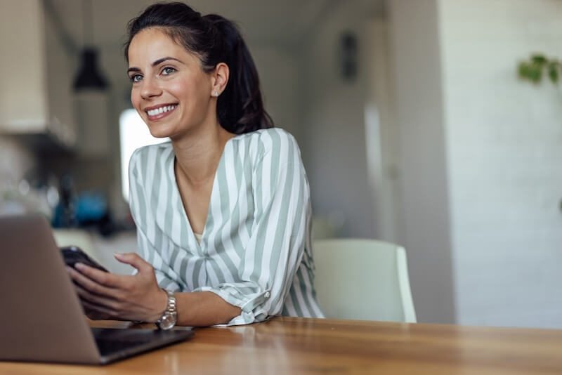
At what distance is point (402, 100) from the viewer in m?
3.38

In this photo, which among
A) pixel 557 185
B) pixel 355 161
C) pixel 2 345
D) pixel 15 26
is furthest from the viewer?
pixel 355 161

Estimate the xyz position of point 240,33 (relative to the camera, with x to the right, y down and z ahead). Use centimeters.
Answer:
(-10, -40, 168)

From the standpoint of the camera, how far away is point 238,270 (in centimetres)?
142

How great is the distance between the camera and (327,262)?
177 centimetres

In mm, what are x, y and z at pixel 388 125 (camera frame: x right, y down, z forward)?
(838, -483, 5102)

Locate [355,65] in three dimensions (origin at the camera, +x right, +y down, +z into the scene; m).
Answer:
(0.63, -1.02, 5.51)

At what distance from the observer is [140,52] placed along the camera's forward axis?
56.9 inches

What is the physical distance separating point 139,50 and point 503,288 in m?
2.11

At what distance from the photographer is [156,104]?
1459mm

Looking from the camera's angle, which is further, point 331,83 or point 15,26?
point 331,83

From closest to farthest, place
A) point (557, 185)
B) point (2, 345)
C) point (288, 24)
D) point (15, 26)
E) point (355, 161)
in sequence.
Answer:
point (2, 345), point (557, 185), point (15, 26), point (355, 161), point (288, 24)

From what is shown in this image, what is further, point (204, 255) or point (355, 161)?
point (355, 161)

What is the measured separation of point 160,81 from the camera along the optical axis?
1.45 metres

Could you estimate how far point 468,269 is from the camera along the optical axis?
2.90 meters

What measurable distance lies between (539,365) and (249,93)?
1119mm

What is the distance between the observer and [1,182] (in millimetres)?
4309

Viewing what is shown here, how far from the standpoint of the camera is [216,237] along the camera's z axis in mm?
1418

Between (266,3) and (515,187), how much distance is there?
13.0 ft

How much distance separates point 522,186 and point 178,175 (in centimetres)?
192

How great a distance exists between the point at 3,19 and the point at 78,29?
9.45ft

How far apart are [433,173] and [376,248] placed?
1486mm

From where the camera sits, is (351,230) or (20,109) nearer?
(20,109)
